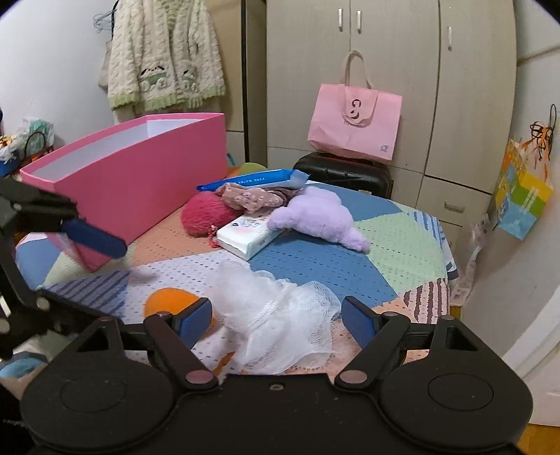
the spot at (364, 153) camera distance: 837 millimetres
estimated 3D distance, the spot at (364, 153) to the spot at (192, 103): 787 millimetres
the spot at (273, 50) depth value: 871 millimetres
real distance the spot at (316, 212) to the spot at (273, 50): 980 millimetres
